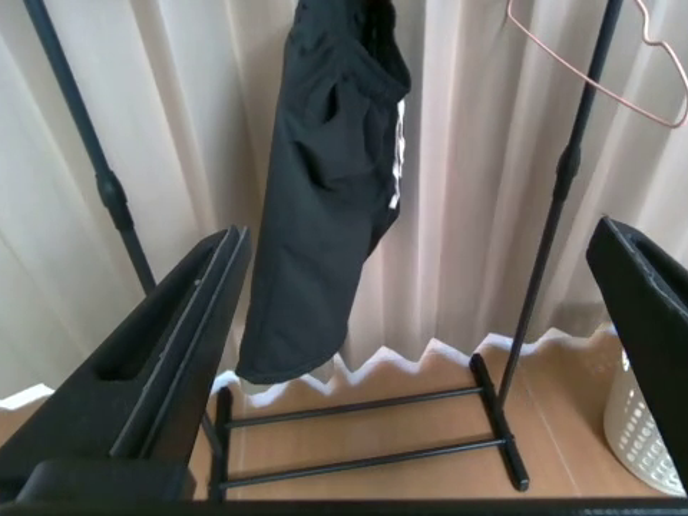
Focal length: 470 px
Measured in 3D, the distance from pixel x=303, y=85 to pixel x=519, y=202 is 710 millimeters.
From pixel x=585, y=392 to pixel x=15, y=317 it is 1548 millimeters.
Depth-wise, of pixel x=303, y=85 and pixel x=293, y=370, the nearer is pixel x=303, y=85.
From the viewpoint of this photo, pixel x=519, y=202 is 1073 millimeters away.
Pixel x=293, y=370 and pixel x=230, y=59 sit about 528 millimeters from each other.
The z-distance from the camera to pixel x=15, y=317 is 1205 millimeters.
